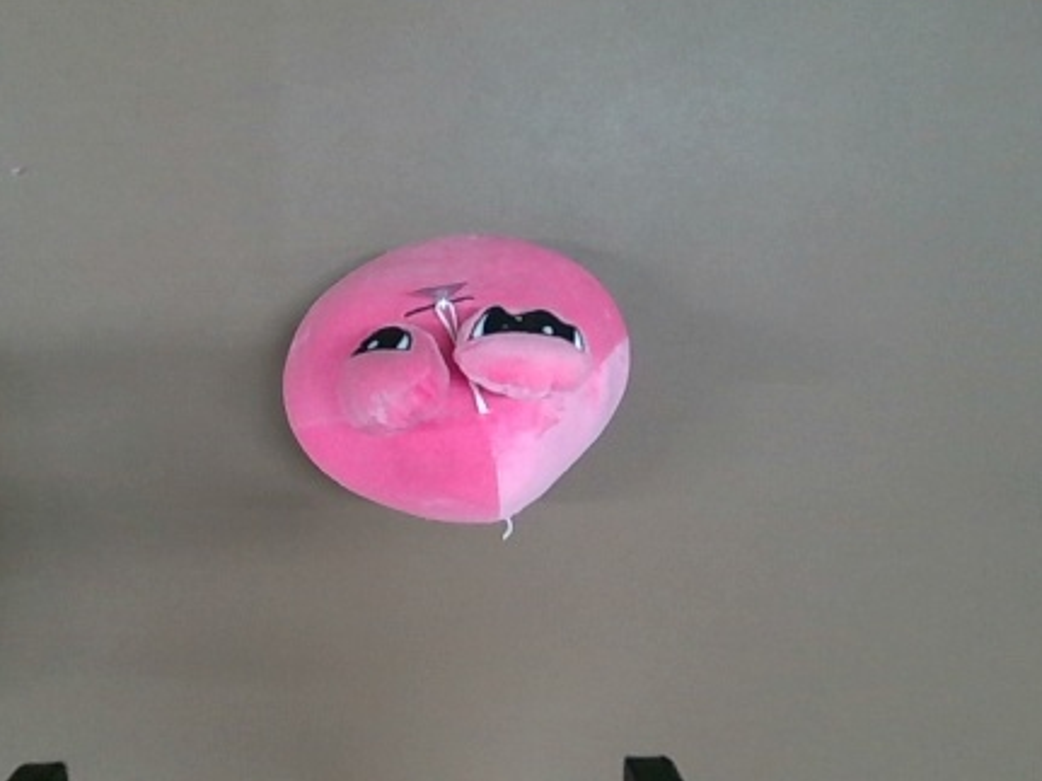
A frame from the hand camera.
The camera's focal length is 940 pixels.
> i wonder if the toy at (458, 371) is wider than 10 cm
yes
